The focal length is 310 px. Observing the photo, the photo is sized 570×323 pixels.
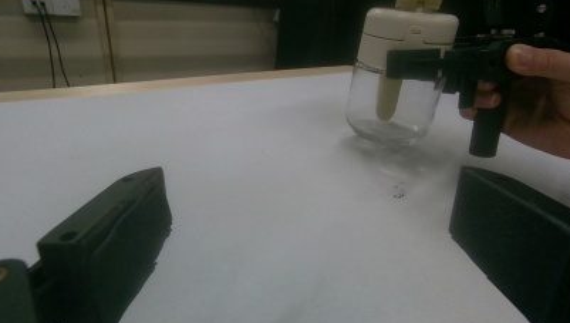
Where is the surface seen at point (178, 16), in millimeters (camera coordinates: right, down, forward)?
(-493, -670, 1405)

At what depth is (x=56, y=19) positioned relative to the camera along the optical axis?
44.35 inches

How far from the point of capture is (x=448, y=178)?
0.313m

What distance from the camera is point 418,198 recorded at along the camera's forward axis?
27.5 cm

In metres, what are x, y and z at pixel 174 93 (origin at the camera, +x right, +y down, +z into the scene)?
(-0.144, -0.089, 0.397)

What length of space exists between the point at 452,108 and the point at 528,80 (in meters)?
0.241

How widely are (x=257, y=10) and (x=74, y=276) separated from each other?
177.8cm

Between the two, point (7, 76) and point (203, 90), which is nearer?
point (203, 90)

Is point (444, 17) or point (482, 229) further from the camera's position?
point (444, 17)

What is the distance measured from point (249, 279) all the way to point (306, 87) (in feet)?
1.221

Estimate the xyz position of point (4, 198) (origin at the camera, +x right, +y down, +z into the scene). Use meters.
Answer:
(-0.189, 0.025, 0.203)

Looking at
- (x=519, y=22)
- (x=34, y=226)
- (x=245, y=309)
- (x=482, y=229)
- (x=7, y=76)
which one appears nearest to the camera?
(x=482, y=229)

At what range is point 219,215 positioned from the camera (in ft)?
0.724

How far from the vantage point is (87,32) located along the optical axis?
121.2 cm

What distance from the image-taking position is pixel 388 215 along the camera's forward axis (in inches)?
9.80

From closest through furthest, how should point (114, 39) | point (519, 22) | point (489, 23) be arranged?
point (519, 22)
point (489, 23)
point (114, 39)

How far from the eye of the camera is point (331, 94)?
48.7 centimetres

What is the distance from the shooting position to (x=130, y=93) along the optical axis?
377 mm

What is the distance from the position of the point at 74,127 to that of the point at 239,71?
1.529m

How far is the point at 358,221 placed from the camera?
9.37 inches

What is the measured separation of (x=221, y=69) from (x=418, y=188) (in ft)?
5.093

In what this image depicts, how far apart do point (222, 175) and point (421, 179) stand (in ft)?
0.628

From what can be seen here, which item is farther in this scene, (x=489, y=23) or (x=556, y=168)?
(x=556, y=168)
